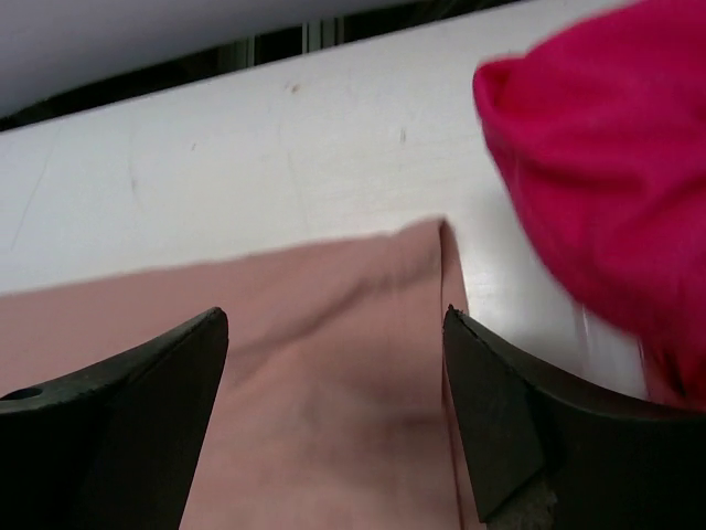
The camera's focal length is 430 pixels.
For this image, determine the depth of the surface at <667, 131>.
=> 96 mm.
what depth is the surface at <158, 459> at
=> 97 mm.
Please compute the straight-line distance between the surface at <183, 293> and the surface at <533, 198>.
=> 226 mm.
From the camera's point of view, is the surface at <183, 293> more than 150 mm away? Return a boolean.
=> True
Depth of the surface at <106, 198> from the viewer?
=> 311 mm.
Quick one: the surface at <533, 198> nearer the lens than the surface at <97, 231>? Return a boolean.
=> True
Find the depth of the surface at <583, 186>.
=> 102 mm.
